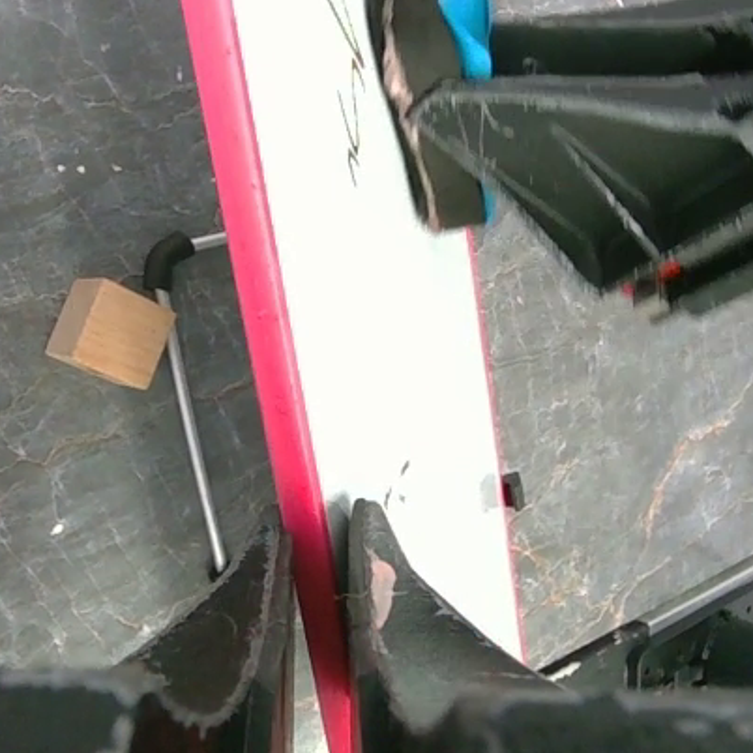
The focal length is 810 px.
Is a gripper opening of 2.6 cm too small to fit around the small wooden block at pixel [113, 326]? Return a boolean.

true

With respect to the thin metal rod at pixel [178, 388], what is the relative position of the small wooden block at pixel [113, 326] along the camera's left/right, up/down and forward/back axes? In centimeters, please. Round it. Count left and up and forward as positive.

[1, 2, -5]

